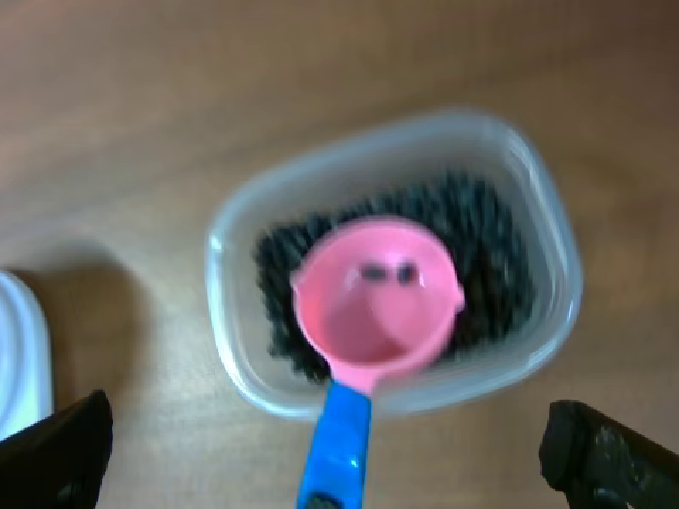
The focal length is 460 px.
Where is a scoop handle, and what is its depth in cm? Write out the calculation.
Location: (337, 457)
Edges: (311, 444), (367, 455)
Apparent span = √((367 − 311)² + (455 − 444)²) = 57 px
Real span ≈ 2.3 cm
Distance from the camera = focal length × real span / apparent span = 460 × 2.3 / 57 = 18.6 cm
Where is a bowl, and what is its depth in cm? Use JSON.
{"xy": [463, 140], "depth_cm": 20.4}
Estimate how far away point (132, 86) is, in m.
0.362
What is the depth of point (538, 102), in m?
0.266
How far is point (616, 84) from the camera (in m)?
0.255
